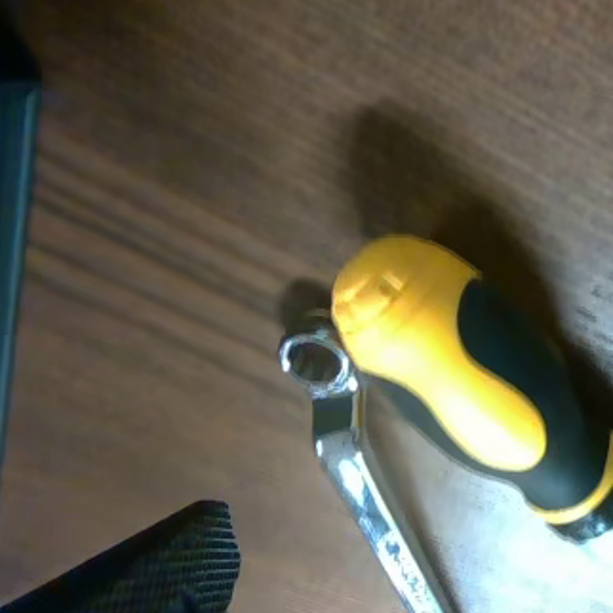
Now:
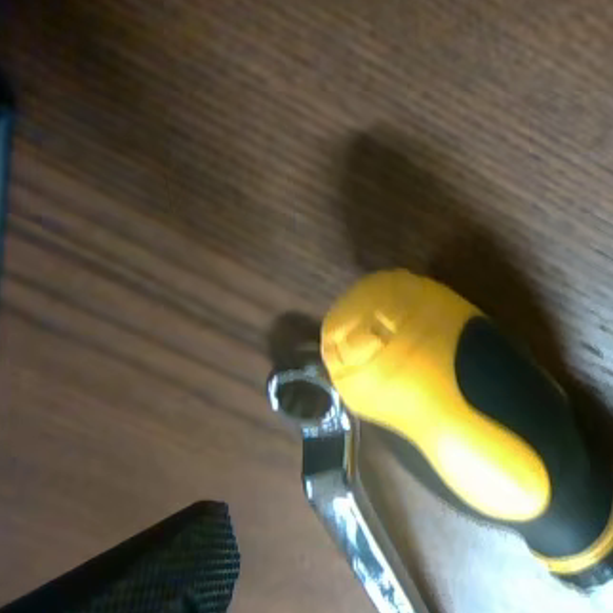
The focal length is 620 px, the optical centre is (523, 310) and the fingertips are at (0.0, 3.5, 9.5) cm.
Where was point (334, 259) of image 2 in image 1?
[342, 229]
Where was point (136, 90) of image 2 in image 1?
[157, 67]
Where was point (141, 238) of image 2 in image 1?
[159, 209]
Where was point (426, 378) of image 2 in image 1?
[430, 336]
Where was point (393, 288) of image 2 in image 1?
[399, 250]
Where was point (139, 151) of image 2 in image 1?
[159, 125]
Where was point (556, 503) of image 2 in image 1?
[552, 456]
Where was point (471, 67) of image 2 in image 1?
[471, 44]
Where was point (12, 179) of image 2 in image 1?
[39, 153]
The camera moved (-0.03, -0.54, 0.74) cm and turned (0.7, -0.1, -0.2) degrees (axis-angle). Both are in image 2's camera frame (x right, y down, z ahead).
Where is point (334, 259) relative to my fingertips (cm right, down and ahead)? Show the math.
In image 1: (342, 229)
Lens distortion: small
With the camera's turn undone = (342, 229) rotated by (-0.7, 0.1, 0.2) degrees = (344, 236)
Disparity in y = 236 - 259 = -23 px
Pixels from centre = 236 - 310 = -74 px
Depth = (focal length * move down - pixels from centre * move ahead) / disparity = (620 * (-0.54) - (-74) * 0.74) / (-23) = (-334.8 - (-54.76)) / (-23) = -280.04 / (-23) = 12.2 cm
Right of the camera = (x - centre x) * depth / focal length = (334 - 523) * 12.2 / 620 = -3.7 cm
Down from the camera = (y - centre y) * depth / focal length = (259 - 310) * 12.2 / 620 = -1.0 cm
From the fingertips = (right, down, depth) - fingertips = (-3.7, -1.0, 12.2) - (0.0, 3.5, 9.5) = (-3.7, -4.5, 2.7) cm
Between the fingers? no
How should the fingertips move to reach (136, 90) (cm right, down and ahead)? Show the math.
In image 1: (157, 67)
Lens distortion: small
With the camera's turn undone = (157, 67) rotated by (-0.7, 0.1, 0.2) degrees = (161, 75)
Disparity in x = 161 - 136 = 25 px
Pixels from centre = 161 - 523 = -362 px
Depth = (focal length * move right - pixels from centre * move ahead) / disparity = (620 * (-0.03) - (-362) * 0.74) / 25 = (-18.6 - (-267.88)) / 25 = 249.28 / 25 = 10.0 cm
Right of the camera = (x - centre x) * depth / focal length = (136 - 523) * 10.0 / 620 = -6.2 cm
Down from the camera = (y - centre y) * depth / focal length = (90 - 310) * 10.0 / 620 = -3.5 cm
From the fingertips = (right, down, depth) - fingertips = (-6.2, -3.5, 10.0) - (0.0, 3.5, 9.5) = (-6.2, -7.0, 0.5) cm
Between the fingers? no
